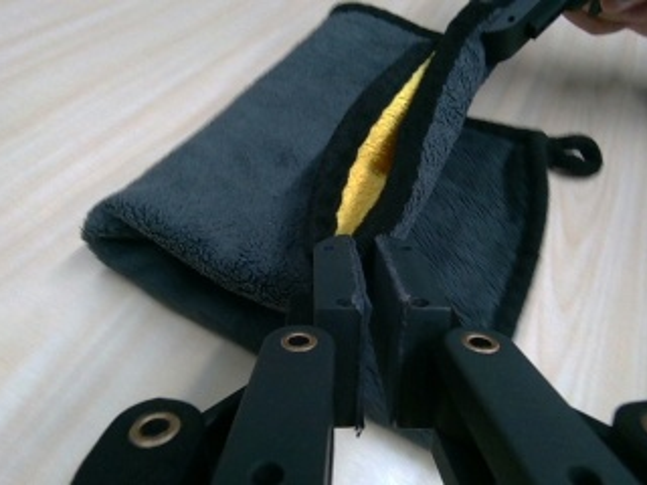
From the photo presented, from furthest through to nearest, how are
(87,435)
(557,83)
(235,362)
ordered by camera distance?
(557,83) > (235,362) > (87,435)

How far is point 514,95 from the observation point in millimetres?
295

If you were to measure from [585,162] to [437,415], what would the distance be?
0.24 meters

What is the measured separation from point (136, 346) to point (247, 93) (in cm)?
14.4

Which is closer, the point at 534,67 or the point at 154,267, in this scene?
the point at 154,267

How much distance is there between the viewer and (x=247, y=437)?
52 mm

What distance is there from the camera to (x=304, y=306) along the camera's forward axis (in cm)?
8.9

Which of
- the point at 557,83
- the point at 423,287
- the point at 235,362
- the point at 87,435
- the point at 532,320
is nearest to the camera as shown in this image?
the point at 423,287

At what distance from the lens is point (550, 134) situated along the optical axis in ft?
0.91

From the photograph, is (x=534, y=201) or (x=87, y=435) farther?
(x=534, y=201)

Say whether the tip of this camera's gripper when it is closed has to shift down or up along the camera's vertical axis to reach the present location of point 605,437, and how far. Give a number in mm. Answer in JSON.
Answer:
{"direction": "down", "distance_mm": 19}

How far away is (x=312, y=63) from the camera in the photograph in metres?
0.26

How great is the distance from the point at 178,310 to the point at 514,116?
0.24 m

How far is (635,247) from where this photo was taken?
23.2 centimetres

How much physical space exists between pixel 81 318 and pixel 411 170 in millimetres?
124

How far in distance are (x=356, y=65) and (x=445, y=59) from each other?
0.09m

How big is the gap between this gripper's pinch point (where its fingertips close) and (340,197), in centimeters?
3.7

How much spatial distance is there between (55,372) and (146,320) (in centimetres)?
3.2

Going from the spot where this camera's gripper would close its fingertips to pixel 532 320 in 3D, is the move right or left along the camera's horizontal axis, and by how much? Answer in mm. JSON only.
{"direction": "right", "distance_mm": 81}

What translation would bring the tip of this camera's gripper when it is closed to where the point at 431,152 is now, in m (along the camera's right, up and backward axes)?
(0.028, 0.038, -0.043)

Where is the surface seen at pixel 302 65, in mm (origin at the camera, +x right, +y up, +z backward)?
(-12, 104, -256)

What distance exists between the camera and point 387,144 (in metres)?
0.16

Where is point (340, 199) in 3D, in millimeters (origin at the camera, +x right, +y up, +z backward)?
(6, 14, -142)

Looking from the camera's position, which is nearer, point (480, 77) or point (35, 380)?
point (35, 380)

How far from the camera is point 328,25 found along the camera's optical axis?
0.28m

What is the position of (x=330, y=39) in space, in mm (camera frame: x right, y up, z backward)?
(4, 129, -276)

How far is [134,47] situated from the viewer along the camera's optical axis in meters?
0.24
